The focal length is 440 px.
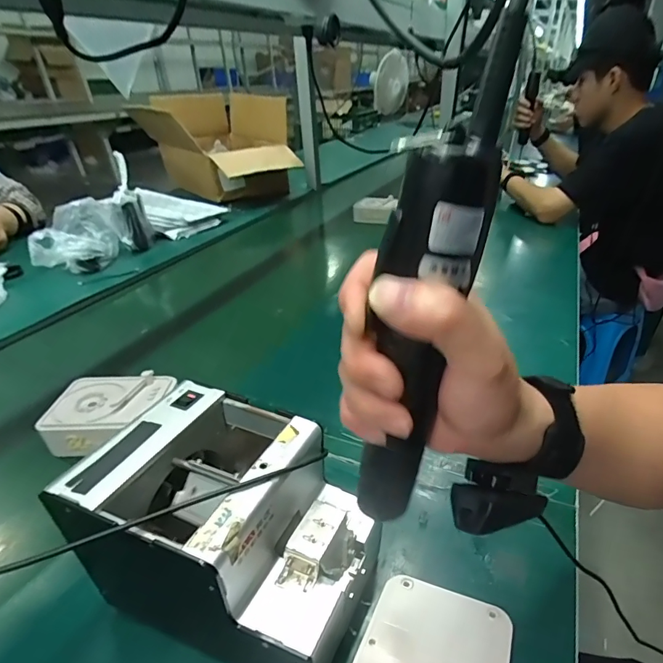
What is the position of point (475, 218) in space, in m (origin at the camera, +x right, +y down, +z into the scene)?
(0.057, -0.042, 0.170)

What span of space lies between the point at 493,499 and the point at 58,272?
3.293ft

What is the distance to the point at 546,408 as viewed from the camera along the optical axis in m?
0.226

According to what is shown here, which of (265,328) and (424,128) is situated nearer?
(265,328)

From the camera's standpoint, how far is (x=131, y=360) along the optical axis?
727 mm

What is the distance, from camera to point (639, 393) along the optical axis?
28.6 centimetres

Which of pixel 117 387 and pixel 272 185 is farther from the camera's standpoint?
pixel 272 185

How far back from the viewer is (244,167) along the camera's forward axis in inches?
53.81

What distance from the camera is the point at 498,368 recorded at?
7.09 inches

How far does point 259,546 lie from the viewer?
30.1 centimetres

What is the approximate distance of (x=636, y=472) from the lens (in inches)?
10.27

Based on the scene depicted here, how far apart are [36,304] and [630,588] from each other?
59.21 inches

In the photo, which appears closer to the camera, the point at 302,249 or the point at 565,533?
the point at 565,533

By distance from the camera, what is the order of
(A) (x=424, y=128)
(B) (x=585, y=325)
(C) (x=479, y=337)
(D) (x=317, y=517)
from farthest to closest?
(A) (x=424, y=128)
(B) (x=585, y=325)
(D) (x=317, y=517)
(C) (x=479, y=337)

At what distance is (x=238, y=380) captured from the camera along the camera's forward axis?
2.571 feet

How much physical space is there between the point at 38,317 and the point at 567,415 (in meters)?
0.875

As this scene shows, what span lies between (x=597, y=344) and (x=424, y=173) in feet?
4.753

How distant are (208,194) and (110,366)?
903 mm

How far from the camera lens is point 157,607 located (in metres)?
0.331

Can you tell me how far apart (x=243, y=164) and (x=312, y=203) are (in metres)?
0.289

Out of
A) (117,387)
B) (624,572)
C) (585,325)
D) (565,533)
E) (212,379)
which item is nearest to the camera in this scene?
(565,533)

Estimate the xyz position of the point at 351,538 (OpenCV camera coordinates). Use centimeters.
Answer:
(1.5, 15.2, 30.2)

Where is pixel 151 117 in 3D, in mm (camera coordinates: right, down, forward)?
(-472, -564, 1379)
